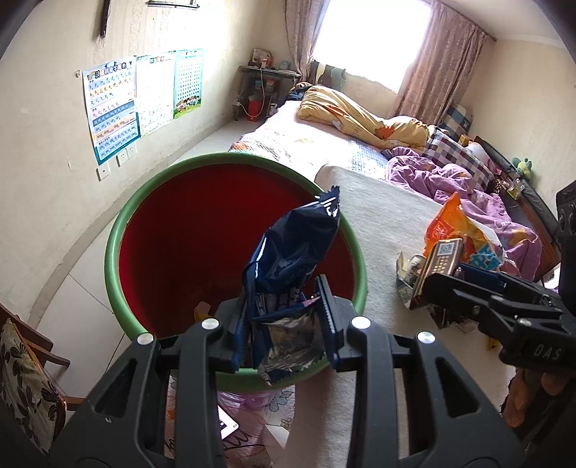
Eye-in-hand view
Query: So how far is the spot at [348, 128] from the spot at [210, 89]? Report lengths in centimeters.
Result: 135 cm
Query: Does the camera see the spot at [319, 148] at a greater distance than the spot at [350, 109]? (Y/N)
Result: N
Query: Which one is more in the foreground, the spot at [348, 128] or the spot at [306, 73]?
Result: the spot at [348, 128]
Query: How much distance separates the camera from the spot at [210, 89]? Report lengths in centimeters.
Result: 173 cm
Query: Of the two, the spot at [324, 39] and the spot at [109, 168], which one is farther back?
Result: the spot at [324, 39]
